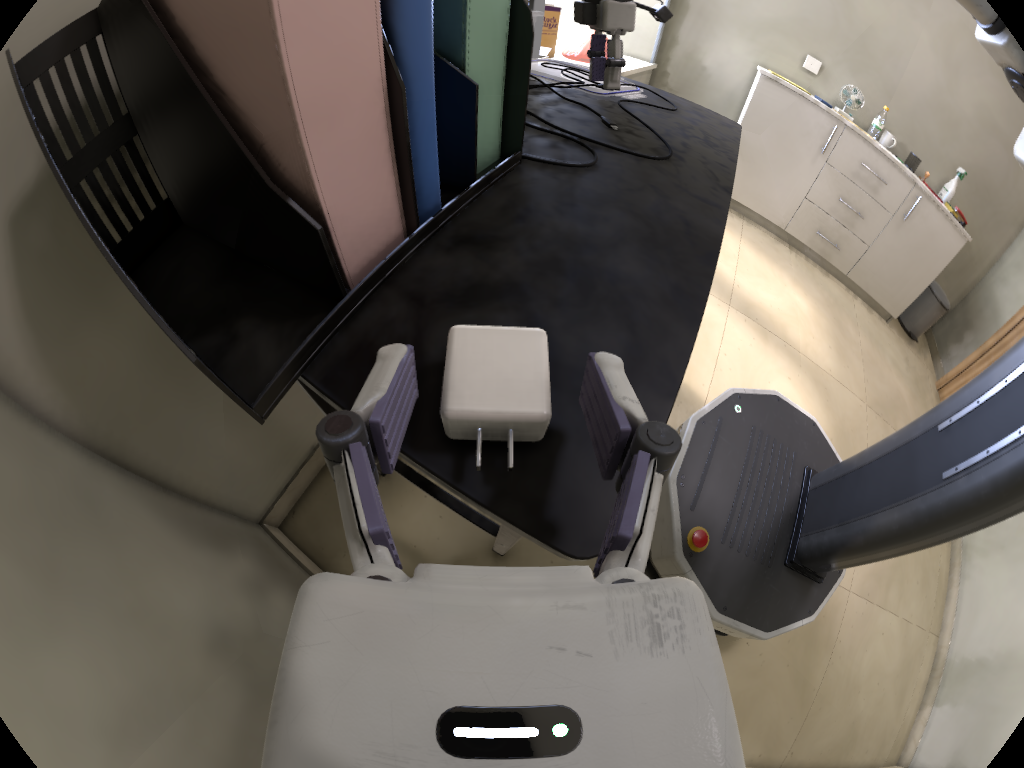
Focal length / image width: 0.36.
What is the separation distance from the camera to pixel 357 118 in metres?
0.129

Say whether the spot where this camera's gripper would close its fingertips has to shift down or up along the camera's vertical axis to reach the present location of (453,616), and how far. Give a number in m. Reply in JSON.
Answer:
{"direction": "down", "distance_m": 0.033}

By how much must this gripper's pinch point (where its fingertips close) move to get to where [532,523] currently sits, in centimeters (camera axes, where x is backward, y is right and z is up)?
(-0.9, 1.3, -5.6)

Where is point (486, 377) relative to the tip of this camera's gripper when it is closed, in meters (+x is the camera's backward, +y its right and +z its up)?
(-0.011, -0.006, 0.004)

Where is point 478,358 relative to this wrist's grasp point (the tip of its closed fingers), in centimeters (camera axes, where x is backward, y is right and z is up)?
(-1.5, -0.9, 1.2)

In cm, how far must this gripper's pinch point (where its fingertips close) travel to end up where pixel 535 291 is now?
9.2

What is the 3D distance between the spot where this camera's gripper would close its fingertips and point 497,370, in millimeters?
15

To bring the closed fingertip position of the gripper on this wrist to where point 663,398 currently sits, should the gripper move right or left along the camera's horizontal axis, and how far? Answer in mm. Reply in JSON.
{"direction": "right", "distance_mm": 83}

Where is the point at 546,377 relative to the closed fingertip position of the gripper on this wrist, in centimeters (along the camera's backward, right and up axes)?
(-1.3, 1.9, 0.4)

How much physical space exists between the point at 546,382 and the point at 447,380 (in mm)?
40

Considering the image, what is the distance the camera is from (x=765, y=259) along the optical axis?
4.609 ft

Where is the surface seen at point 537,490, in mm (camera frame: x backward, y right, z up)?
(-153, 11, -46)

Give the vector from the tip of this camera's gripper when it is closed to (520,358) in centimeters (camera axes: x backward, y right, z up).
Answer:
(-1.6, 0.8, 1.2)

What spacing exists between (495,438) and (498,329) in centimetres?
4.7

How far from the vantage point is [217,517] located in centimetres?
49.9

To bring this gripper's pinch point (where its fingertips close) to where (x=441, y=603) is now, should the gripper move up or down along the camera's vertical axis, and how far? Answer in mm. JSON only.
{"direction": "down", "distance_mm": 31}

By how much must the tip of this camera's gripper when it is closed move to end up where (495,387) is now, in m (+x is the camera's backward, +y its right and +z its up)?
(-0.009, -0.002, 0.000)

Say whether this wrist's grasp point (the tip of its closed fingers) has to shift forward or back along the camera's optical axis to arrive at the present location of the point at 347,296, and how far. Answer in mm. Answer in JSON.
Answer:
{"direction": "forward", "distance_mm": 44}

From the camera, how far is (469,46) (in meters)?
0.162
